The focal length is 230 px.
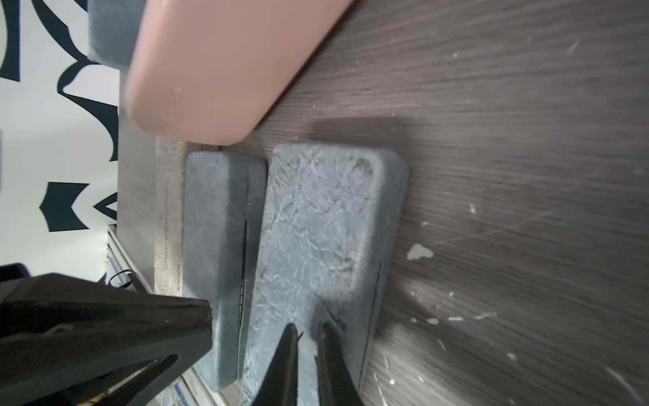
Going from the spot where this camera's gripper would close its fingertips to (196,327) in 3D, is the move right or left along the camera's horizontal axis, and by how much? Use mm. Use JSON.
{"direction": "left", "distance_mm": 59}

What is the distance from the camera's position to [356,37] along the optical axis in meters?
0.118

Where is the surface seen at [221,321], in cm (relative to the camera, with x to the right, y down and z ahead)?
(-6.2, 7.3, 15.3)

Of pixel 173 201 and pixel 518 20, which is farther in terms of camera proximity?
pixel 173 201

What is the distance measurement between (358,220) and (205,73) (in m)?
0.092

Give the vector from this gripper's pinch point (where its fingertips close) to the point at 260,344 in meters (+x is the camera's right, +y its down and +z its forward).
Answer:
(-0.029, 0.019, 0.025)

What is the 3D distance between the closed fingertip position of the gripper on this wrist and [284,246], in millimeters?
37

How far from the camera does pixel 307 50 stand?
115mm

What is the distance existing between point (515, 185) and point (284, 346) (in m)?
0.097

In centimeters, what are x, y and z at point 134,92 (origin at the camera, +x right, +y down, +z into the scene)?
(-7.9, -4.6, 10.0)

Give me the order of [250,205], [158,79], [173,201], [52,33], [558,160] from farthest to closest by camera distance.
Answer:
[52,33] → [173,201] → [250,205] → [158,79] → [558,160]

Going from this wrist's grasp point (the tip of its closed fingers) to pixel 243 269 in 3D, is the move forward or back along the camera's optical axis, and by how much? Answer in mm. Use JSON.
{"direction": "forward", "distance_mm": 62}

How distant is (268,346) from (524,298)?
0.364 ft

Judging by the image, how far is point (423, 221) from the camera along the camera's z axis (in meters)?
0.101

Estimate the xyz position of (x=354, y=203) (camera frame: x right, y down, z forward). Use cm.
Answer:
(1.5, 0.0, 8.4)

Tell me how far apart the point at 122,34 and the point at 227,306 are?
0.689 ft

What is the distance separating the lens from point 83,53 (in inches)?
17.76

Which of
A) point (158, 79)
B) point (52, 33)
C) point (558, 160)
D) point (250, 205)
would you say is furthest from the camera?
point (52, 33)

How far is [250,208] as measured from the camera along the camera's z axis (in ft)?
0.511

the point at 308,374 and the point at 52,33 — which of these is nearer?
the point at 308,374

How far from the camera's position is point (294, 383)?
0.079 meters

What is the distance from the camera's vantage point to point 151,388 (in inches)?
4.21

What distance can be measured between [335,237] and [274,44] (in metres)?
0.086

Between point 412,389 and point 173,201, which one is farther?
point 173,201

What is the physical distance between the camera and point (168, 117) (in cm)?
11.6

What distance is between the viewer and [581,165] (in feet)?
0.233

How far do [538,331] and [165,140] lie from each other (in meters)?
0.262
